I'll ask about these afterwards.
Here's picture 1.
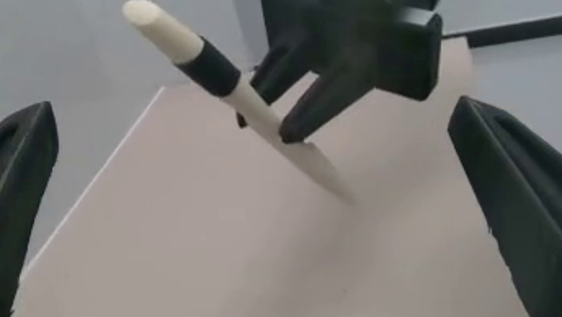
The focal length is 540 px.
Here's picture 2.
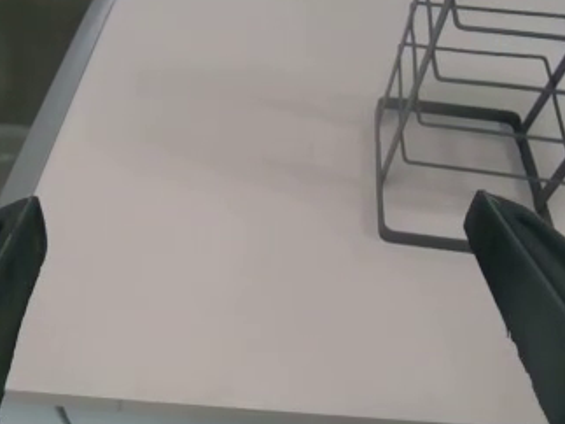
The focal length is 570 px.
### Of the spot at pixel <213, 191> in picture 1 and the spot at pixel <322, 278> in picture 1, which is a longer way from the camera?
The more distant is the spot at pixel <213, 191> in picture 1.

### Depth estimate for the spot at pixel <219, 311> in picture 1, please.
56.8 centimeters.

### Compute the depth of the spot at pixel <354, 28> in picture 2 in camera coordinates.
Roughly 61.7 centimeters.

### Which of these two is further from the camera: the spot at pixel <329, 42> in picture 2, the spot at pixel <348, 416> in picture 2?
Probably the spot at pixel <329, 42> in picture 2.

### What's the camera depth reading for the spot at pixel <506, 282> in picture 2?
I'd say 11.6 centimeters.

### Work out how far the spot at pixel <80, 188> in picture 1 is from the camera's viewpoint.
84.0 centimeters.

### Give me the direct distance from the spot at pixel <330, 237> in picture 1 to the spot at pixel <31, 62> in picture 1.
About 49.1 centimeters.

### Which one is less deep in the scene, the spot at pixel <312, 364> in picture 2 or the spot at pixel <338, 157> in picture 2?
The spot at pixel <312, 364> in picture 2, it seems.

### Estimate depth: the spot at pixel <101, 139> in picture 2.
Somewhere near 45.6 centimeters.

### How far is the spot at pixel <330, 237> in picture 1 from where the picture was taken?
The camera is 62.9 centimeters from the spot at pixel <330, 237> in picture 1.

